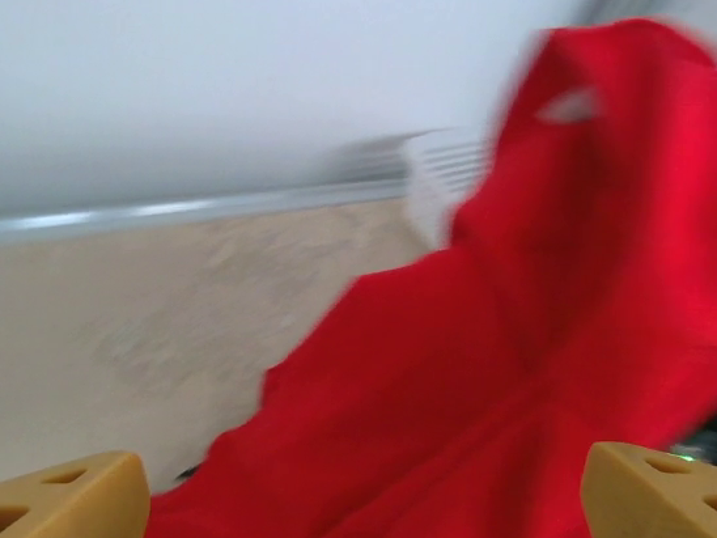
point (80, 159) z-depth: 0.564 m
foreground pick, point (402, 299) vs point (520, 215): point (520, 215)
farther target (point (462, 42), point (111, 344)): point (462, 42)
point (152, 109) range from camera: 0.562 m
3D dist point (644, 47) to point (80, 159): 0.567 m
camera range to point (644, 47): 0.168 m
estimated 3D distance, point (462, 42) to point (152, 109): 0.421 m
